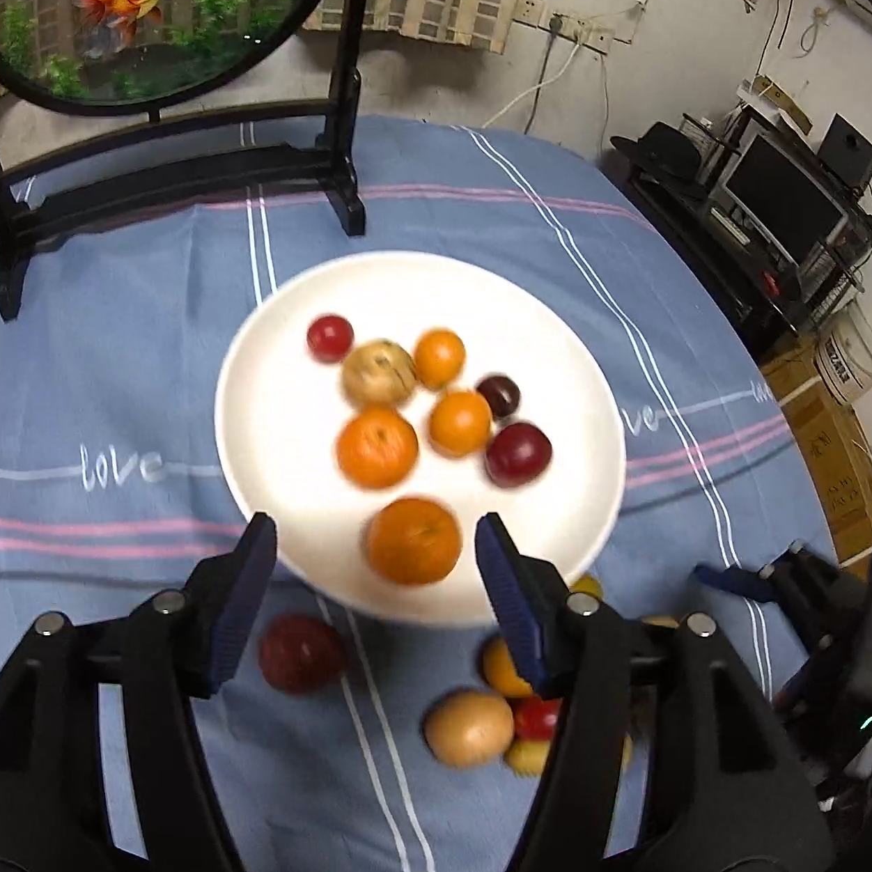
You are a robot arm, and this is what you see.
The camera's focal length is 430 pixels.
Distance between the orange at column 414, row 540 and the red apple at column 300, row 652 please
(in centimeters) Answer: 7.3 cm
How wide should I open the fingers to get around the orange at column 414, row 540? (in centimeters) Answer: 5.0 cm
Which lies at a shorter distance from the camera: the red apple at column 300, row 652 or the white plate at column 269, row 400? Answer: The red apple
